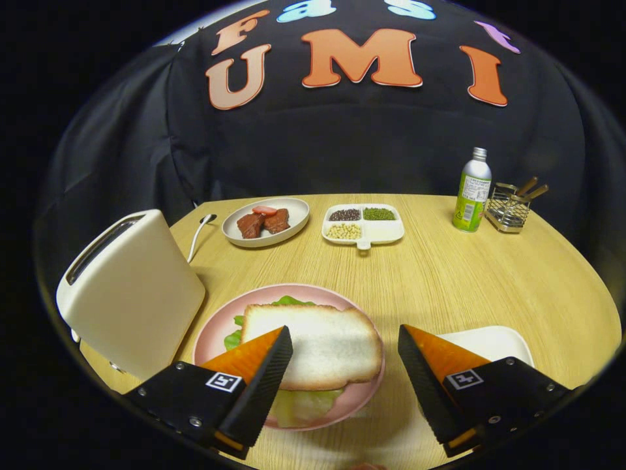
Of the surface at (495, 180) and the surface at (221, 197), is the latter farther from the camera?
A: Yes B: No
A
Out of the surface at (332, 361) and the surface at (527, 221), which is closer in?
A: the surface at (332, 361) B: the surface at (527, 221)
A
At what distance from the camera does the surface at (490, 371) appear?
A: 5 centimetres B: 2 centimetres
A
